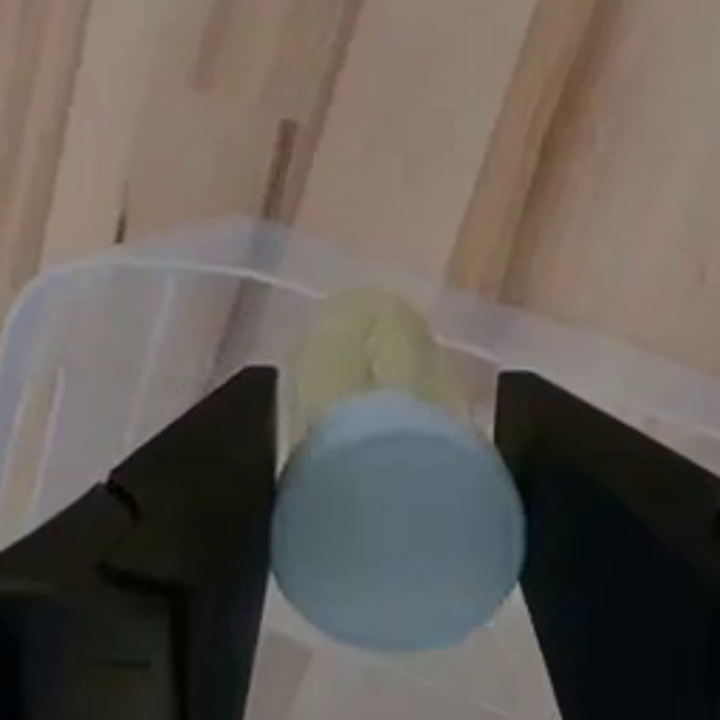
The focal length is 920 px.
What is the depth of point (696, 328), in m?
0.24
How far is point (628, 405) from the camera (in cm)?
24.7
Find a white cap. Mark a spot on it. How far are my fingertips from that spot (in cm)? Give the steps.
Where the fingertips would meet: pixel (404, 423), depth ≈ 11.0 cm
White cap: pixel (399, 526), depth ≈ 9.4 cm
Forward = object depth - fingertip depth = 9.4 - 11.0 = -1.6 cm
Right of the fingertips ≈ -0.2 cm
Down from the fingertips ≈ 0.8 cm
Total distance = √(forward² + right² + down²) = √((-1.6)² + (-0.2)² + 0.8²) = 1.8 cm
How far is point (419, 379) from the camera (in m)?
0.11
